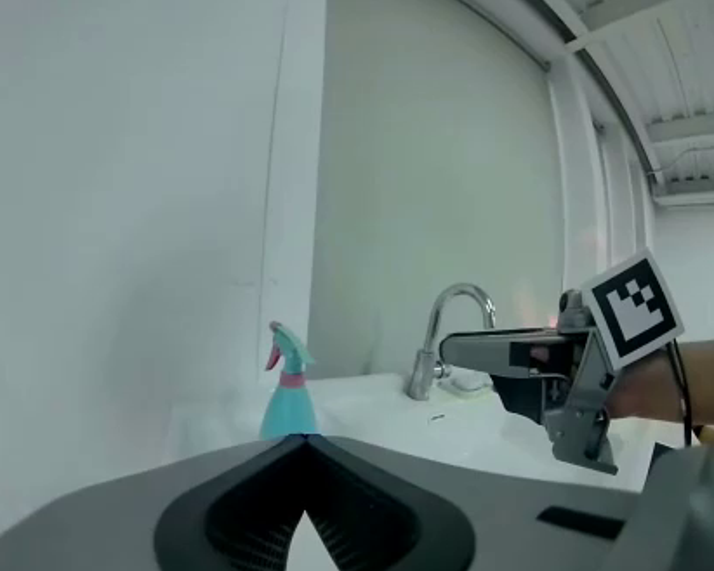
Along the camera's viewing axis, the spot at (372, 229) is 73.1 centimeters out.
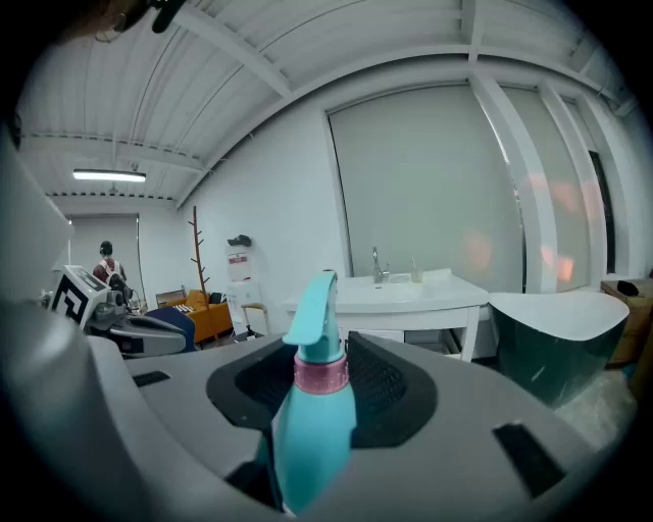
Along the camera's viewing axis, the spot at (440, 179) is 98.0 centimeters out.
